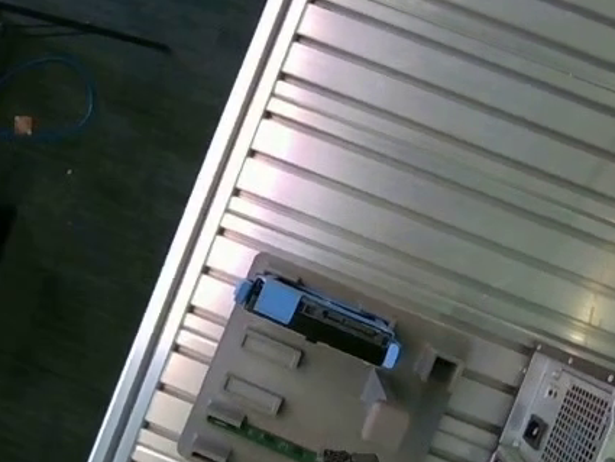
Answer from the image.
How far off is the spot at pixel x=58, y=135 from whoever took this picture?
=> 144 centimetres.
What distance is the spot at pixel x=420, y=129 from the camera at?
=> 55 centimetres.
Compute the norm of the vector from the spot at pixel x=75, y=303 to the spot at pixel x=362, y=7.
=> 113 centimetres.
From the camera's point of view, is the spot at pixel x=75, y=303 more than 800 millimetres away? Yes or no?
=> Yes.
